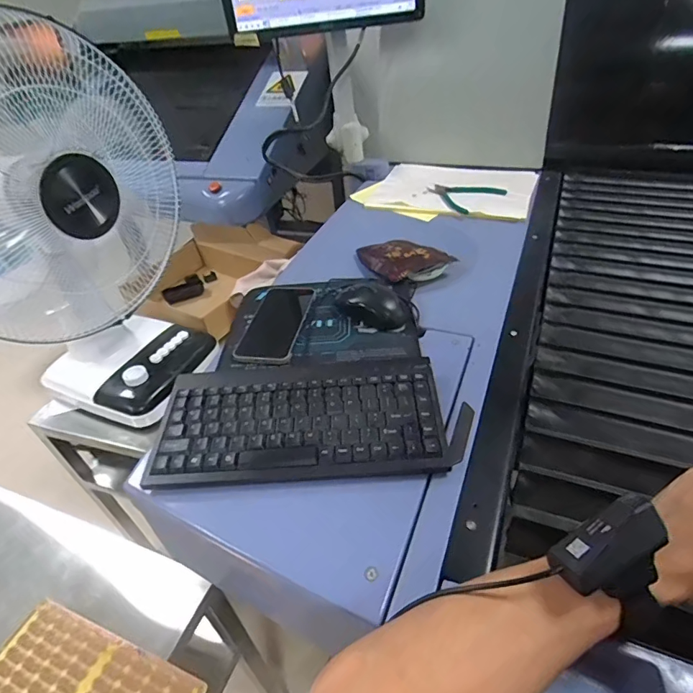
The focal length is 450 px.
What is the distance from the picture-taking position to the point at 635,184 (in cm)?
90.4

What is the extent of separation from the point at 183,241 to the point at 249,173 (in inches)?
12.56

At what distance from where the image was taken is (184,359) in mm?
942

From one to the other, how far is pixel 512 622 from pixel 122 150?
0.90 meters

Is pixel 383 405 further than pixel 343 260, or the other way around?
pixel 343 260

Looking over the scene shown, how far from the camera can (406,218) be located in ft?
2.83

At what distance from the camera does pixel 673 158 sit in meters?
0.91

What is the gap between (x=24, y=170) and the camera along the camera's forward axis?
0.71 metres

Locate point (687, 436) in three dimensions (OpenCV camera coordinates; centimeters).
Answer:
(33.1, 8.7, 43.9)

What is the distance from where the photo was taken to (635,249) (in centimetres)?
71.1

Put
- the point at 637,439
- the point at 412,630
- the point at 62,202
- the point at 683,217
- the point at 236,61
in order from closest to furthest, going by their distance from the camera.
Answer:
the point at 412,630 < the point at 637,439 < the point at 62,202 < the point at 683,217 < the point at 236,61

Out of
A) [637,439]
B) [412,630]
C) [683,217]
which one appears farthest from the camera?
[683,217]

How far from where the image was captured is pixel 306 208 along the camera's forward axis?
2.52 metres

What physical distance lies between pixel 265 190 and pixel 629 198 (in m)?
1.06

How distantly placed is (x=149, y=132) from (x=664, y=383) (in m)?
0.88

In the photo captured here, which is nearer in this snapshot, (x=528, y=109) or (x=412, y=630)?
(x=412, y=630)

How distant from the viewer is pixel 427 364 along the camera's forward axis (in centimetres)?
51.7

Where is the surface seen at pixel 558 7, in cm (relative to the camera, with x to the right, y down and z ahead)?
(36.9, -59.0, 78.9)

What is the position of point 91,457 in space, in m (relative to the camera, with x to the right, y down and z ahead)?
(-0.604, 0.263, 1.073)

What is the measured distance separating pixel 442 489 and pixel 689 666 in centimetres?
19.9

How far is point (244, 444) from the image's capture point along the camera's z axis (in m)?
0.46

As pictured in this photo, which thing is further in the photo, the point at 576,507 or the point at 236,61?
the point at 236,61

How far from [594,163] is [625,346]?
23.19 inches
